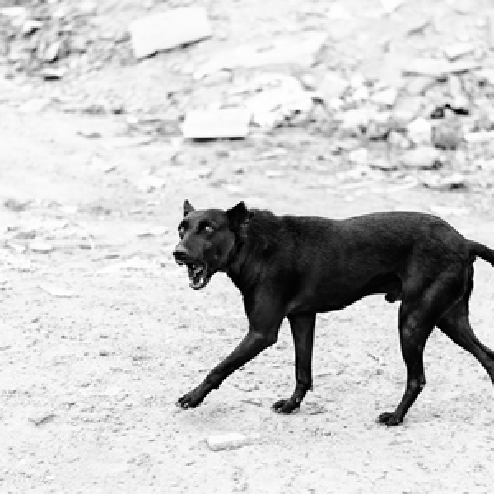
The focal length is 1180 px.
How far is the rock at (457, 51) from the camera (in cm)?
1205.5
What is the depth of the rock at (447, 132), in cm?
1134.8
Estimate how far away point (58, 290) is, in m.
7.738
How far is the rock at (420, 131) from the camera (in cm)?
1138.3
